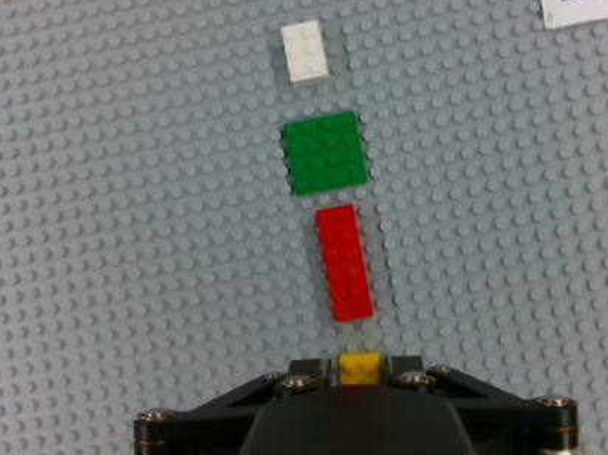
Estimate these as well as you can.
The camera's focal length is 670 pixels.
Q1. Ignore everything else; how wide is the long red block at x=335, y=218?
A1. 16 millimeters

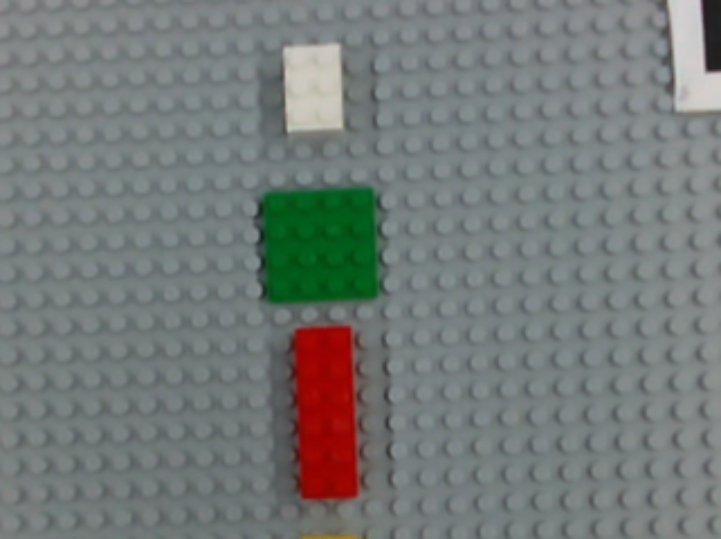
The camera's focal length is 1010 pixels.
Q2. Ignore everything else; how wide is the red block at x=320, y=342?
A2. 15 millimeters

